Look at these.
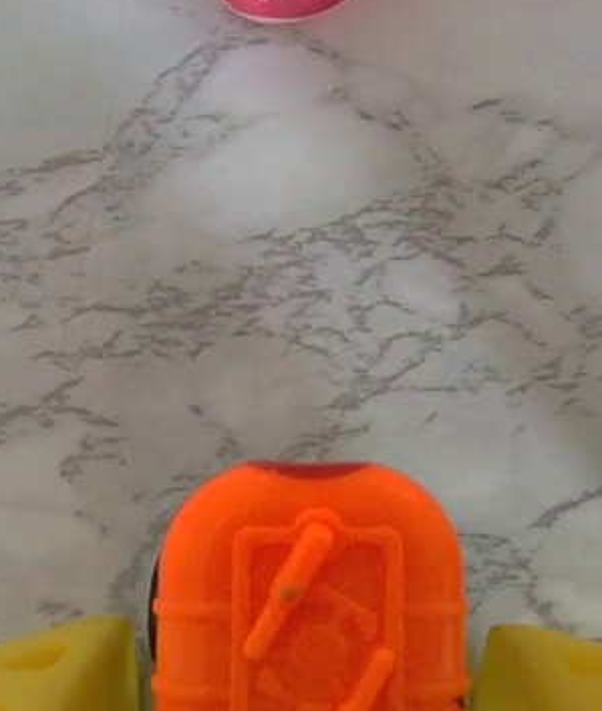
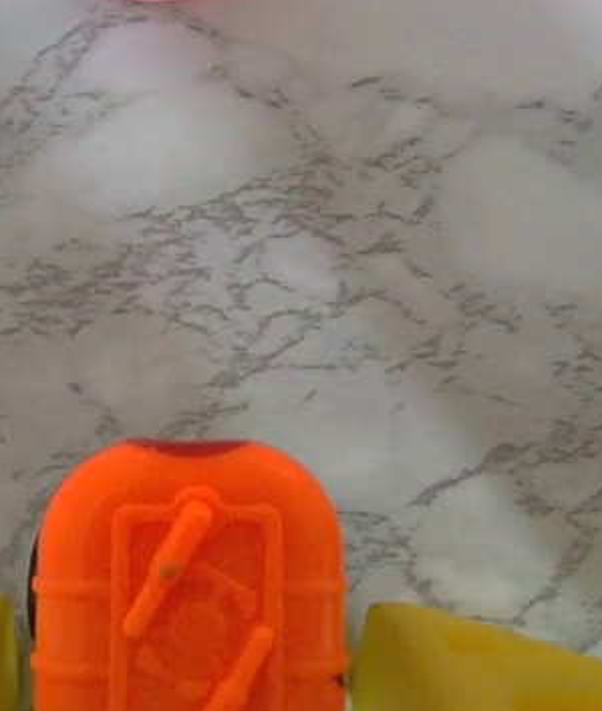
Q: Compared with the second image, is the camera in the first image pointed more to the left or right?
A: left
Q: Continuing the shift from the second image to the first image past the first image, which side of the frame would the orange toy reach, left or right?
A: right
